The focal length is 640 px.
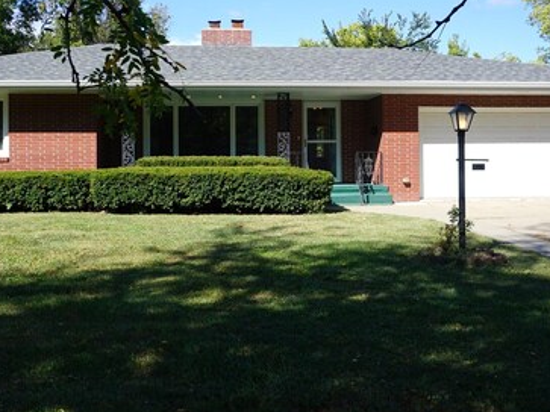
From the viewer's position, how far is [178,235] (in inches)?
359

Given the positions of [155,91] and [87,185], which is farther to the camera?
[87,185]

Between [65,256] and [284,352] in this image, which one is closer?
[284,352]

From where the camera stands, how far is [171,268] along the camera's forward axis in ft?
22.2

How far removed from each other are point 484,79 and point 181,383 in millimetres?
13971

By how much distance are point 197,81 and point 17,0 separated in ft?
76.0

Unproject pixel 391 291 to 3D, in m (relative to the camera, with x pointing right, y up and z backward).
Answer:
(1.05, -0.77, -5.84)

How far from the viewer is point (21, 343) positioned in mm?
4191

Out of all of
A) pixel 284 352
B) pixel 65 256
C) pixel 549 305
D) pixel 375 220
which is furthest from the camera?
pixel 375 220

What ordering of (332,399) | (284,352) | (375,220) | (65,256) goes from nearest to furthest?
(332,399), (284,352), (65,256), (375,220)

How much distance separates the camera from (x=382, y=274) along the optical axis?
655 cm

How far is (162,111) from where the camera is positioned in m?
2.69

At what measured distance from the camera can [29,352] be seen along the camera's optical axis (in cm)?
401

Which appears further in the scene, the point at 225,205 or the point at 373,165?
the point at 373,165

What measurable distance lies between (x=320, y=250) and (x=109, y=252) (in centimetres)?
257

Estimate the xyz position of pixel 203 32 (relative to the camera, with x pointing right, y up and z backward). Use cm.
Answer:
(-248, 603, -2172)

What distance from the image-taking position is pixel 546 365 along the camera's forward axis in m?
3.93

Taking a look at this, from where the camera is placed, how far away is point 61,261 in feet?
23.1

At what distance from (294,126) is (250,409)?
13.9m

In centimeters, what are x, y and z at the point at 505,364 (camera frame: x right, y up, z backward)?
(138, -95, -396)

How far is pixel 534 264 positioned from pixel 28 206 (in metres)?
9.40

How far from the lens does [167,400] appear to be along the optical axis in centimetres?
334

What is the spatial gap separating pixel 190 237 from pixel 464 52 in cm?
3107
